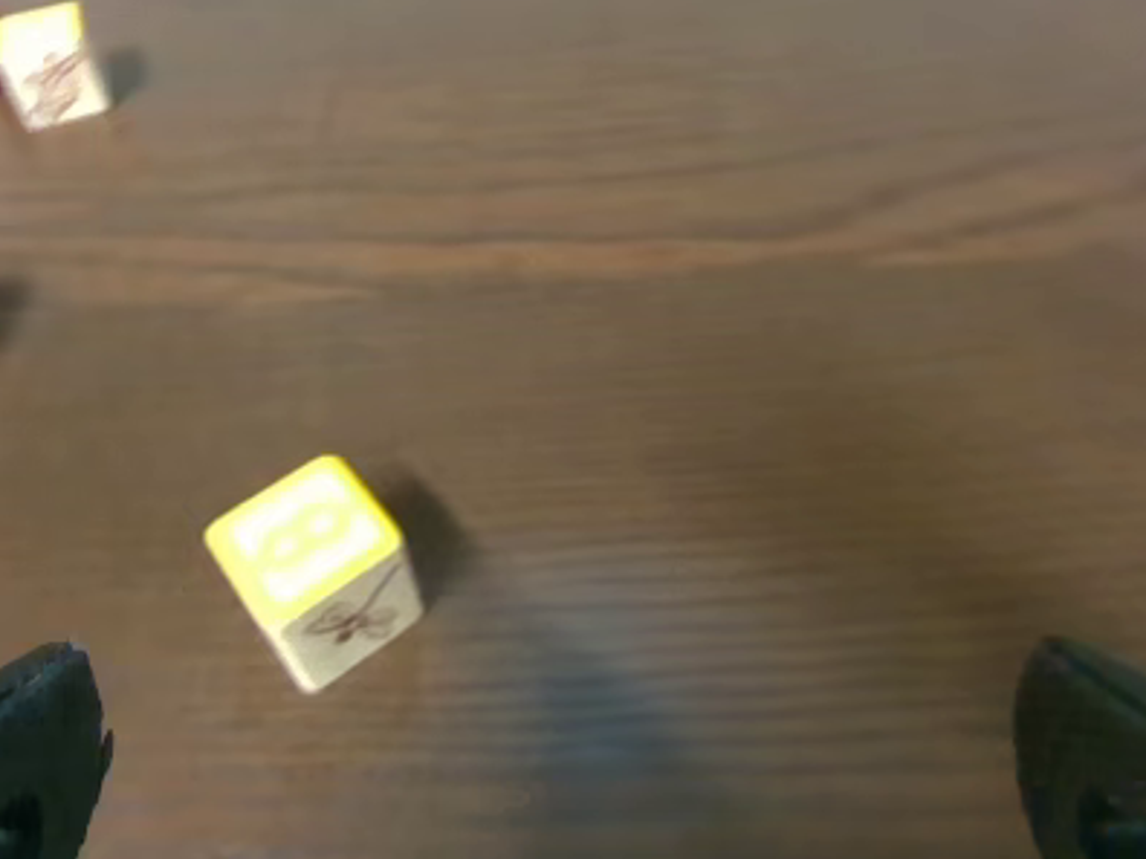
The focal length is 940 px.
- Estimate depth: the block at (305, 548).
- About 18.2cm from the camera.
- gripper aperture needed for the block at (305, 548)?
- Somewhere near 3.1cm.
